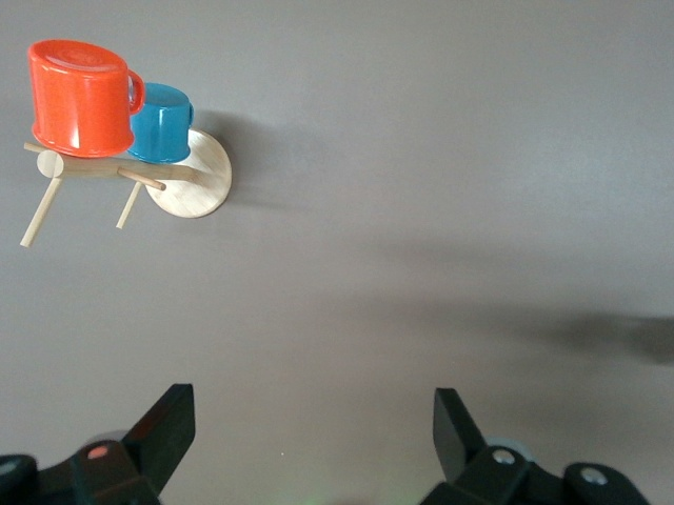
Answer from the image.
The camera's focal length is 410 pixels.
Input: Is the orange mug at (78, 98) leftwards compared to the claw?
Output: Yep
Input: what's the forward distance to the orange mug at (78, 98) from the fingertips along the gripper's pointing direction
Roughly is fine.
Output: 0.16 m
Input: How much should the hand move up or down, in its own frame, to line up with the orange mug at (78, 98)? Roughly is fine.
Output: 0.17 m up
